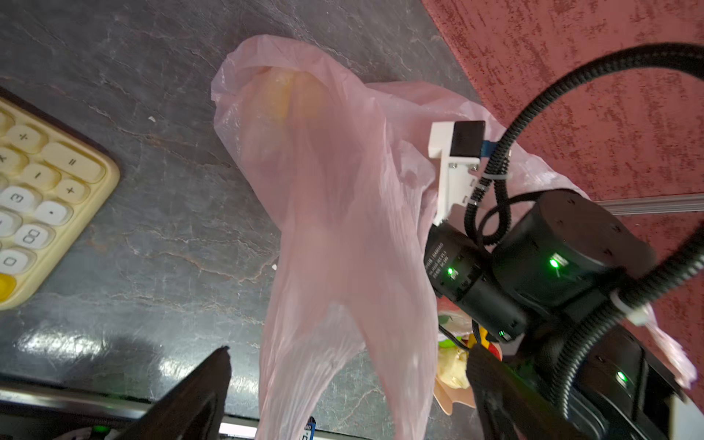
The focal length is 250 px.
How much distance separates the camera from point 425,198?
215 mm

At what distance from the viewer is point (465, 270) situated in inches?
8.47

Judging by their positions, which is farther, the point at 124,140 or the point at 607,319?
the point at 124,140

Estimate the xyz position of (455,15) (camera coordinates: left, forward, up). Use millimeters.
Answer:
(-223, 518, 397)

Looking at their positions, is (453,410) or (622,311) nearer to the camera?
(622,311)

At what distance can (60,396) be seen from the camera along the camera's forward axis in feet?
0.66

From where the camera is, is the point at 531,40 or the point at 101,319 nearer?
the point at 101,319

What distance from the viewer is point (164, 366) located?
24.0 cm

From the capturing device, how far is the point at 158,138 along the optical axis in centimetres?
24.5

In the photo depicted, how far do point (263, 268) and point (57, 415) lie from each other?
19.0 cm

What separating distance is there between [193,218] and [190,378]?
22.0cm

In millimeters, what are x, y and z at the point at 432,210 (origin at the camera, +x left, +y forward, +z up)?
(-72, 215, 6)

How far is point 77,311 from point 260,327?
15.8cm

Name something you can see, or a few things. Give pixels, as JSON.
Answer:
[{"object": "yellow-orange fruit", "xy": [285, 99]}, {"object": "handle", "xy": [343, 304]}]

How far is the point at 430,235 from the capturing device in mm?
227

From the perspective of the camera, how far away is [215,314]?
10.50 inches

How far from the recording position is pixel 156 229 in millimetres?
241

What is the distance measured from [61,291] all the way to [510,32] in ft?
2.49
